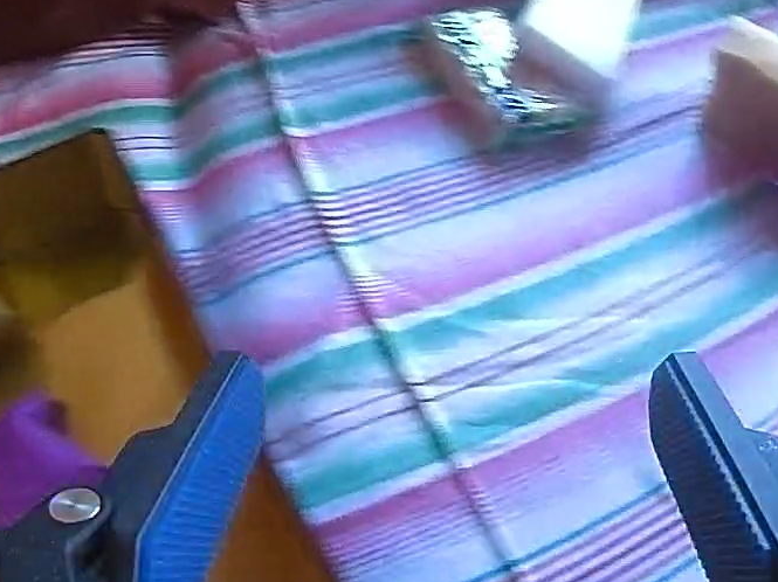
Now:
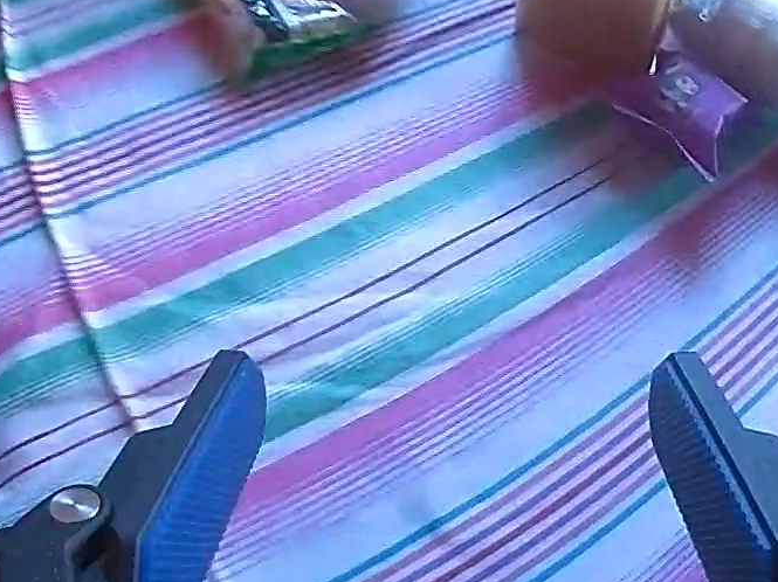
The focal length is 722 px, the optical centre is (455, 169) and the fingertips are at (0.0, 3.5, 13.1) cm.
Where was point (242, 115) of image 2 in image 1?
[495, 178]
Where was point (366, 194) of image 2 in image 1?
[598, 244]
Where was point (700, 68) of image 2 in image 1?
out of view
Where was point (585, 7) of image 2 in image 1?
[756, 107]
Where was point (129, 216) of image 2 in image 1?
[408, 249]
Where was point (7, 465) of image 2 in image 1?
[306, 435]
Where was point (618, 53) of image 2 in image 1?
out of view
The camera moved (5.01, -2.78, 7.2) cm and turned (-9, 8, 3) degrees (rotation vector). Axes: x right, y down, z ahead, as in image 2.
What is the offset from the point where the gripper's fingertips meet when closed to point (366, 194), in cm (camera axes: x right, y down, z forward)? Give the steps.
Match in image 1: (598, 244)
Lens distortion: small
Corrected for the turn = (598, 244) rotated by (9, -8, -3) degrees = (496, 125)
Shift in x = 496 - 366 = 130 px
Pixels from centre = 496 - 455 = 41 px
Depth = (focal length * move right - pixels from centre * move ahead) / shift = (722 * 5.01 - 41 * 7.2) / 130 = (3617.22 - 295.2) / 130 = 3322.02 / 130 = 25.6 cm
Right of the camera = (x - centre x) * depth / focal length = (366 - 455) * 25.6 / 722 = -3.2 cm
Down from the camera = (y - centre y) * depth / focal length = (194 - 169) * 25.6 / 722 = 0.9 cm
From the fingertips = (right, down, depth) - fingertips = (-3.2, 0.9, 25.6) - (0.0, 3.5, 13.1) = (-3.2, -2.6, 12.5) cm
Between the fingers? no
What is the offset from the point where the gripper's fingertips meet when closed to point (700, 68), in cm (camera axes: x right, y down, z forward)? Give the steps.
Match in image 1: out of view, so can't triangulate
Depth by eye ≈ 27.9 cm
Right of the camera ≈ 9.9 cm
Down from the camera ≈ -4.1 cm
From the fingertips = (right, down, depth) - fingertips = (9.9, -4.1, 27.9) - (0.0, 3.5, 13.1) = (9.9, -7.6, 14.8) cm
Between the fingers? no
